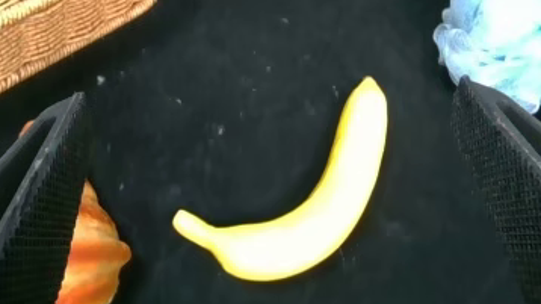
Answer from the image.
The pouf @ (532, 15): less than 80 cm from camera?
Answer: Yes.
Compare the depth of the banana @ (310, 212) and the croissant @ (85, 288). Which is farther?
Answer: banana
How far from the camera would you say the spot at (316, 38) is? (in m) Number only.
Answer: 0.400
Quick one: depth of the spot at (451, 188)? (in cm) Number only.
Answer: 37.4
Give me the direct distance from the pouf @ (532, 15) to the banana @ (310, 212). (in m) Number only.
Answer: 0.211
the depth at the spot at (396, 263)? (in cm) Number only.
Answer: 33.7
